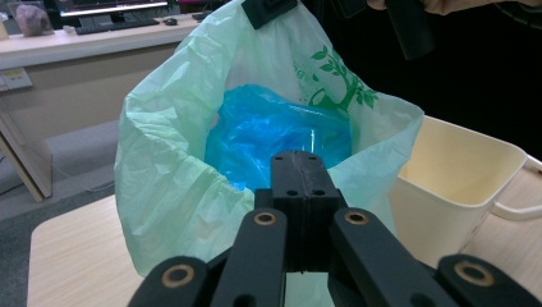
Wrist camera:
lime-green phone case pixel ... not in this picture
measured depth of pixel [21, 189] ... 156.8 centimeters
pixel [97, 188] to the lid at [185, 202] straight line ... not in frame
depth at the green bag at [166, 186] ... 14.1 centimeters
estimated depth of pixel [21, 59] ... 122.8 centimeters
